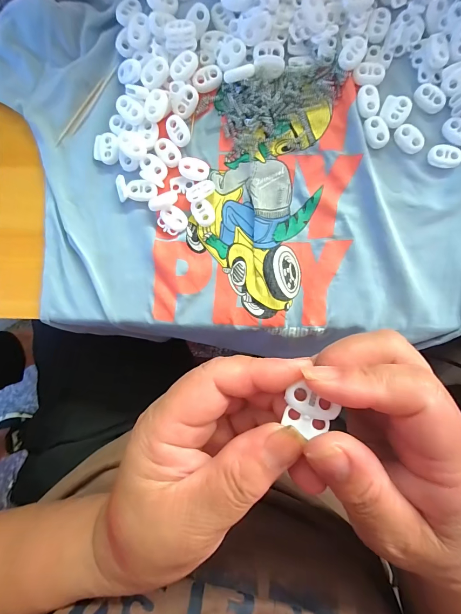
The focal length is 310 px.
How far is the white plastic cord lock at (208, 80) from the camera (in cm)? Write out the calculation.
Endpoints: (191, 80), (222, 80)
True size: about 2.3 cm
Size in the image = 222 - 191 = 31 px
Distance from the camera = focal length * true size / size in the image = 310 * 2.3 / 31 = 23.0 cm
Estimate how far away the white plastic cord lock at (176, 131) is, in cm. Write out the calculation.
Endpoints: (167, 118), (188, 143)
True size: about 2.4 cm
Size in the image = sqrt((188 - 167)^2 + (143 - 118)^2) = 33 px
Distance from the camera = focal length * true size / size in the image = 310 * 2.4 / 33 = 22.5 cm
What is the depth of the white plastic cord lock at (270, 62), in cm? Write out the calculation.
Endpoints: (268, 40), (268, 79)
True size: about 2.8 cm
Size in the image = 79 - 40 = 39 px
Distance from the camera = focal length * true size / size in the image = 310 * 2.8 / 39 = 22.3 cm
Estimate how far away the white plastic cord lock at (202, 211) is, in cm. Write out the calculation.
Endpoints: (204, 199), (204, 226)
True size: about 2.1 cm
Size in the image = 226 - 199 = 27 px
Distance from the camera = focal length * true size / size in the image = 310 * 2.1 / 27 = 24.1 cm
